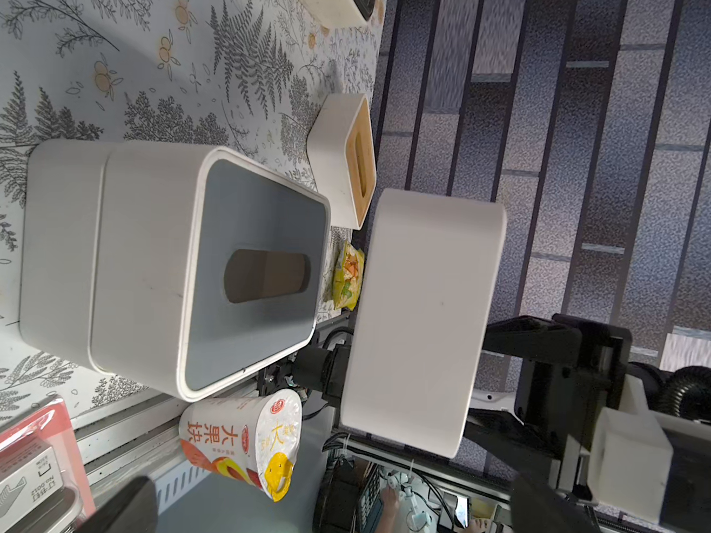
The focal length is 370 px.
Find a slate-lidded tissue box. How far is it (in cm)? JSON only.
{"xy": [174, 257], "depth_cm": 17.0}
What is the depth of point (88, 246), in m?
0.19
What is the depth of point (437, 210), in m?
0.17
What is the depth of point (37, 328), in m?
0.21
